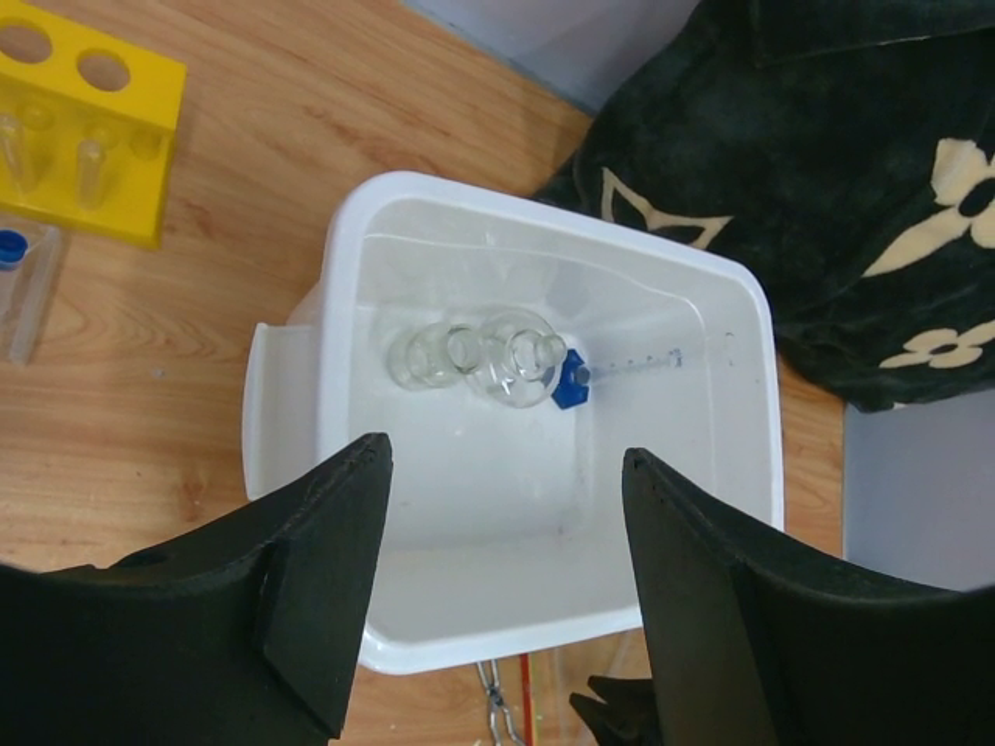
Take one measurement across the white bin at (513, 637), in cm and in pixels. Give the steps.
Actual size ≈ 23.4 cm
Opposite edges: (491, 191), (529, 651)
Apparent size = sqrt((529 - 491)^2 + (651 - 191)^2) = 462 px
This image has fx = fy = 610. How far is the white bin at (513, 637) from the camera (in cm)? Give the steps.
Depth = focal length * actual size / apparent size = 610 * 23.4 / 462 = 30.9 cm
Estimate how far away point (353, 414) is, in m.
0.445
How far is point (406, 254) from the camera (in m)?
0.364
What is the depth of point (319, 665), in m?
0.097
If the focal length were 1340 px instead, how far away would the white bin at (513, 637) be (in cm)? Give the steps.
Depth = focal length * actual size / apparent size = 1340 * 23.4 / 462 = 67.9 cm
